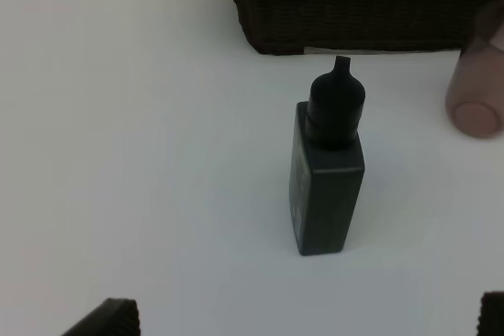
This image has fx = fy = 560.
[request] How far is the pump bottle laterally from where the fingertips are, in inches? Reply in plain English.
[reply] The lateral shift required before the jaws line up with the pump bottle is 0.7 inches to the right.
[request] Please find the distance between the cup and the gripper's fingertips. I need it in inches. Reply in plain English.
[reply] Measured from the fingertips, the cup is 14.1 inches away.
[request] The dark basket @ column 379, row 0: offset from the fingertips, in the hand frame, in inches? Reply in plain English.
[reply] Using the gripper's own axes, the move from the fingertips to the dark basket is 2.9 inches to the right, 1.0 inches up and 15.9 inches forward.
[request] Ignoring left-right and up-down, how far ahead of the fingers along the gripper's axis is the pump bottle, in inches? Reply in plain English.
[reply] Ignoring sideways offset, the pump bottle is ahead of the fingertips along the tool axis by 8.0 inches.
